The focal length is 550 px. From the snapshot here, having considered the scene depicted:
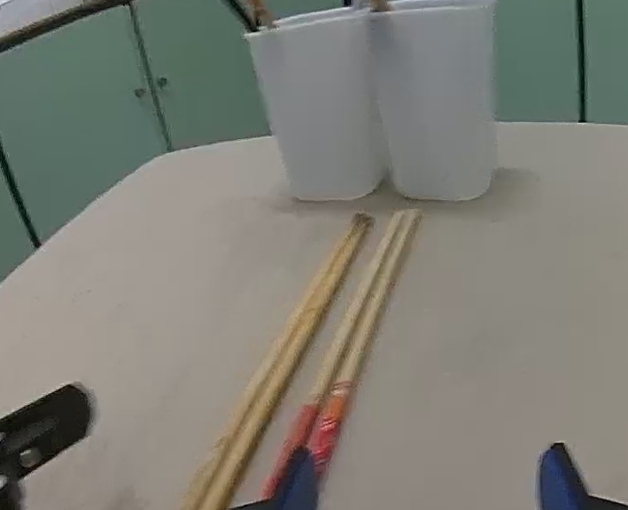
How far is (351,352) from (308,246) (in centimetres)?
10.6

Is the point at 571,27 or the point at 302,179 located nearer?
the point at 302,179

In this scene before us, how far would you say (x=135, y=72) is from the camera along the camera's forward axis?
57.46 inches

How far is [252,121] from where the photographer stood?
1.806 metres

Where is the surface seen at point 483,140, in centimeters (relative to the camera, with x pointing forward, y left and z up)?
(30.7, -9.8, 7.0)

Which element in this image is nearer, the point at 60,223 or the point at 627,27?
the point at 627,27

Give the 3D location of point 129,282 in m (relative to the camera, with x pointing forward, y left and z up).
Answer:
(0.332, 0.118, -0.015)

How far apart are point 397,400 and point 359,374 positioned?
0.023m

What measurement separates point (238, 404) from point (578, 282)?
0.158m

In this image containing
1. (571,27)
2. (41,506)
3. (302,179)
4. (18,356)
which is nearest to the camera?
(41,506)

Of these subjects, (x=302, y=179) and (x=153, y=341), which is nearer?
(x=153, y=341)

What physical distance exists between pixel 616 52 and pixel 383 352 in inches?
58.28

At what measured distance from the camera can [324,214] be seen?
347mm

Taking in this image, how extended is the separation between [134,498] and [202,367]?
0.073 metres

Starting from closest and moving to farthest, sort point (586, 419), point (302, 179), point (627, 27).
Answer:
point (586, 419) < point (302, 179) < point (627, 27)

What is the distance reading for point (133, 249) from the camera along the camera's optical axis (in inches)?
14.91

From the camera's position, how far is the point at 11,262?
137.0cm

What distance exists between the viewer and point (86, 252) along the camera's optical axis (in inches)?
15.67

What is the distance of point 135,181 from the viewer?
527mm

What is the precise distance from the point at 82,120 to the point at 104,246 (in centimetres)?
118.5

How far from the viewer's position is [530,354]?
0.195m

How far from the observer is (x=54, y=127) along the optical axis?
4.469ft

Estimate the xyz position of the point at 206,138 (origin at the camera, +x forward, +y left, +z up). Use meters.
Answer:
(1.689, 0.348, 0.370)
